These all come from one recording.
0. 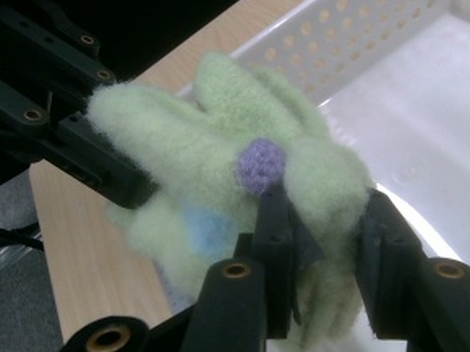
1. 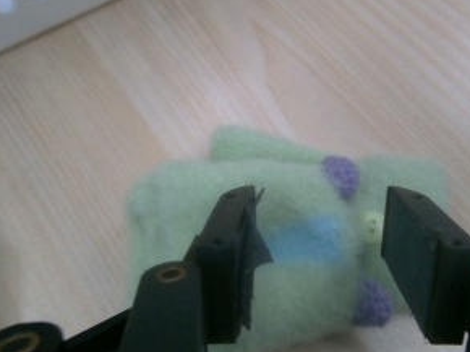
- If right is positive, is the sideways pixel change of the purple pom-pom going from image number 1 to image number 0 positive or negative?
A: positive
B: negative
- B
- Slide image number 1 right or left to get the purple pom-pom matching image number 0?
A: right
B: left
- B
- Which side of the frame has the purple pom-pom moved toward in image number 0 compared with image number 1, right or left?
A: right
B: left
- B
